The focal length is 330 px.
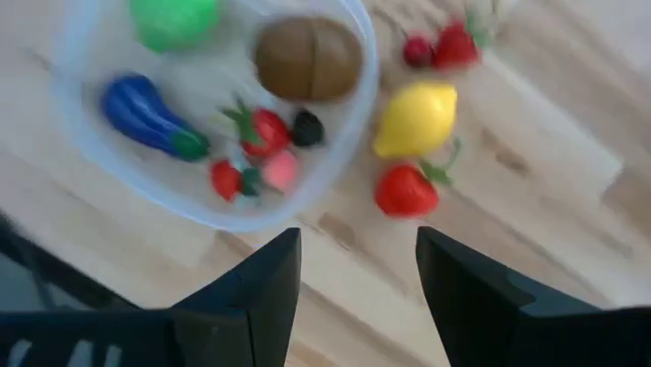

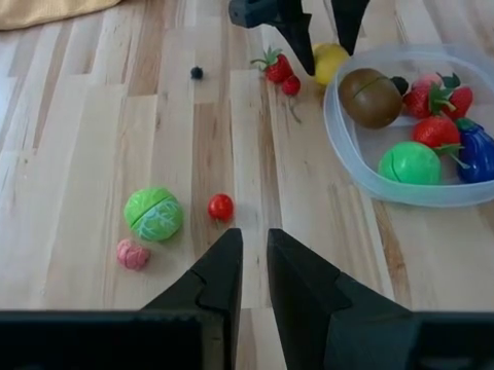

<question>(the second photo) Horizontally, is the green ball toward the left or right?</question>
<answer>Left.</answer>
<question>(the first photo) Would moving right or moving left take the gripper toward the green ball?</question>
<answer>Left.</answer>
